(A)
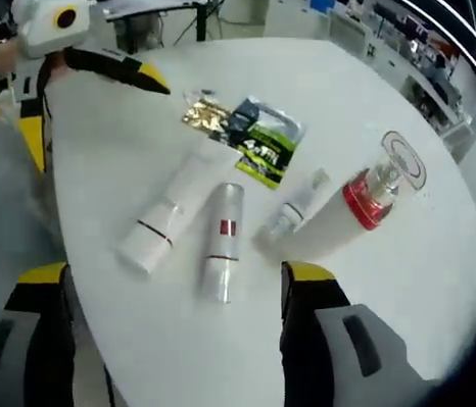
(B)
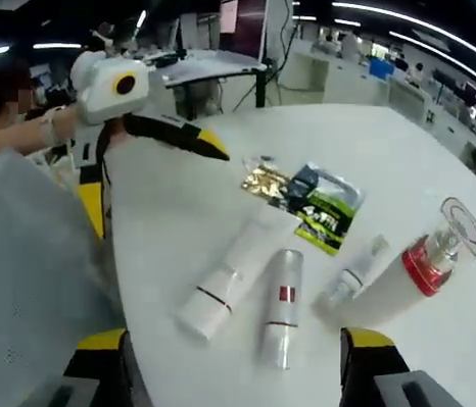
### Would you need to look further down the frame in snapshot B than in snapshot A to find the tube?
yes

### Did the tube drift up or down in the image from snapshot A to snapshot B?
down

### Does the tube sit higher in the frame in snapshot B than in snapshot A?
no

